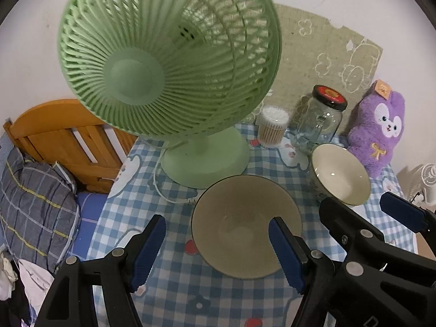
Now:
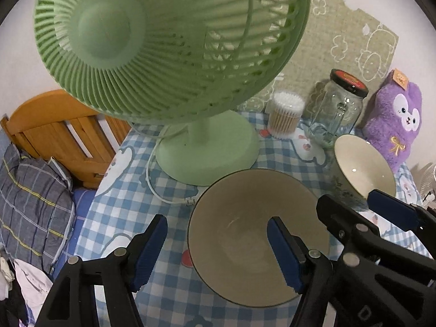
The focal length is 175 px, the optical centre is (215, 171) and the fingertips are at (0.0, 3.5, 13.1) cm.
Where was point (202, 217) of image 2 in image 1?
[201, 214]
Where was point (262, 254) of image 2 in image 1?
[251, 242]
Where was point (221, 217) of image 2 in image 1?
[217, 214]
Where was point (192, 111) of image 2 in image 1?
[194, 132]
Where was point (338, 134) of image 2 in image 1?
[319, 143]
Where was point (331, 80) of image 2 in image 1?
[313, 96]
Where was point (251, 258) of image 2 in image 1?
[243, 245]
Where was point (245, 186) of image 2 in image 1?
[236, 188]
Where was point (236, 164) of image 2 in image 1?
[229, 170]
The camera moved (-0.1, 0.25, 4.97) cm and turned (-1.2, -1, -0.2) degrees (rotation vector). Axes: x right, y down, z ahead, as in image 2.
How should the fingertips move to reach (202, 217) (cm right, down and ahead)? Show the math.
In image 1: (201, 214)
Lens distortion: small
Without the rotation = (201, 214) rotated by (1.2, 1, 0.2) degrees = (204, 210)
Parallax in y = 210 - 217 = -7 px, too small to triangulate
Depth ≈ 14.6 cm
Right of the camera = (x - centre x) * depth / focal length = (202 - 215) * 14.6 / 175 = -1.1 cm
Down from the camera = (y - centre y) * depth / focal length = (217 - 171) * 14.6 / 175 = 3.8 cm
Offset = (right, down, depth) - fingertips = (-1.1, 3.8, 14.6) - (0.0, 3.5, 13.1) = (-1.1, 0.3, 1.5) cm
Would the fingertips close on that exact spot? maybe
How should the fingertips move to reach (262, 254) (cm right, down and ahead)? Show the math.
In image 1: (251, 242)
Lens distortion: too large to triangulate
Depth ≈ 15.6 cm
Right of the camera ≈ 4.7 cm
Down from the camera ≈ 8.2 cm
Offset = (right, down, depth) - fingertips = (4.7, 8.2, 15.6) - (0.0, 3.5, 13.1) = (4.7, 4.7, 2.5) cm
Would the fingertips close on that exact spot? no
